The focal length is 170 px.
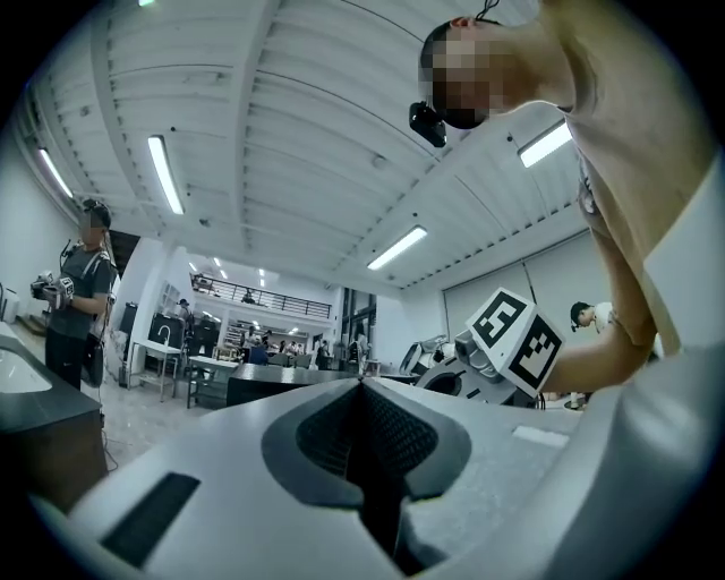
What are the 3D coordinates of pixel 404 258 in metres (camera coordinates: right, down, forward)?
(0.864, -0.602, 3.168)

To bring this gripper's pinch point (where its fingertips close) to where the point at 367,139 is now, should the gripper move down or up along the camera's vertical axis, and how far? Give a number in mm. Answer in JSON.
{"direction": "up", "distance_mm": 1454}

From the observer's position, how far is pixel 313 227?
2.48m

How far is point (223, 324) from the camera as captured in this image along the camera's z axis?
4.29 meters

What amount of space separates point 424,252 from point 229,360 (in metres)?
3.90

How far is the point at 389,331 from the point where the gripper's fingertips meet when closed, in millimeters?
4705

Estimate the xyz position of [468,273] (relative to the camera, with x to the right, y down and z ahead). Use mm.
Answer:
(2091, -323, 2960)

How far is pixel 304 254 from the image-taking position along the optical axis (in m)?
3.17

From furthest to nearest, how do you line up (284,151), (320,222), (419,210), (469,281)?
1. (469,281)
2. (320,222)
3. (419,210)
4. (284,151)

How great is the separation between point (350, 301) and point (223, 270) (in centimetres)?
380.2

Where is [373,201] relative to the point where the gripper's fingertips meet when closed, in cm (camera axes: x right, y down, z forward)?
(16.2, -117.0, 187.8)

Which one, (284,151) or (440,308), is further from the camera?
(440,308)

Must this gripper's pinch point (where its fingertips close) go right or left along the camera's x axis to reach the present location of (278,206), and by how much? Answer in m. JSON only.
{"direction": "left", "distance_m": 1.124}

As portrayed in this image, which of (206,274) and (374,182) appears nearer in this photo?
(374,182)

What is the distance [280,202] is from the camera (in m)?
2.00

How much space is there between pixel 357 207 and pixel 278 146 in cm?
116.9

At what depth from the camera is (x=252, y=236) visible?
264.9 cm

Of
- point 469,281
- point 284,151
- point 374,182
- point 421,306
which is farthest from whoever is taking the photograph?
point 421,306

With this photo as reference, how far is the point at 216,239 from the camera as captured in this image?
2.62 metres

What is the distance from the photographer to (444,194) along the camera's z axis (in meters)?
1.77

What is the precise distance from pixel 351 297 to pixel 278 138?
13.199ft

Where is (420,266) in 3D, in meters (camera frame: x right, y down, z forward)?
(1.262, -0.487, 3.396)

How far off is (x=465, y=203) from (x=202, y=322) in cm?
473.3

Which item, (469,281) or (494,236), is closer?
(494,236)

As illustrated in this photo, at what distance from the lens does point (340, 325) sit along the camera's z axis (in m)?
4.76

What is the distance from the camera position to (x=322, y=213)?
221.3cm

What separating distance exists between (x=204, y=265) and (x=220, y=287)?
0.79m
